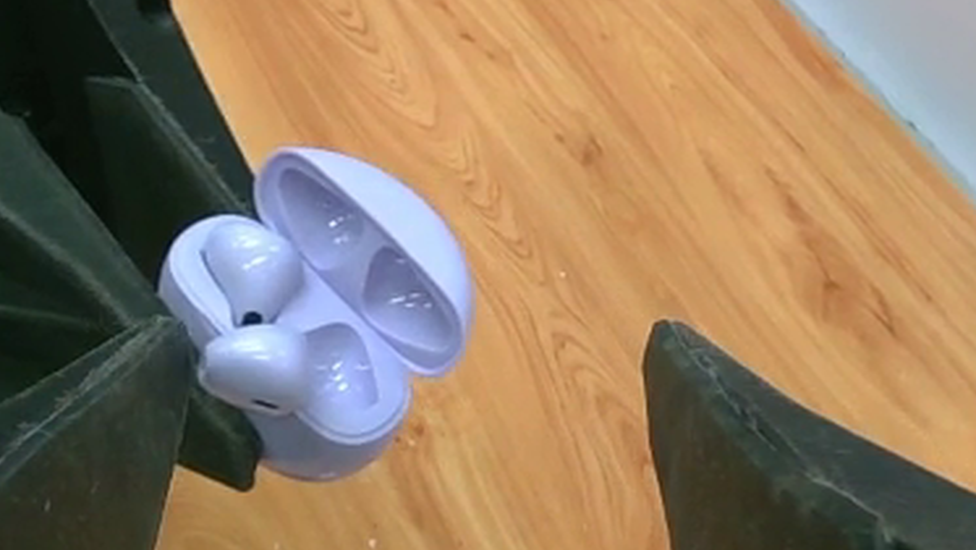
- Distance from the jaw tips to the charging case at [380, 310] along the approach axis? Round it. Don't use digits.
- Two centimetres.
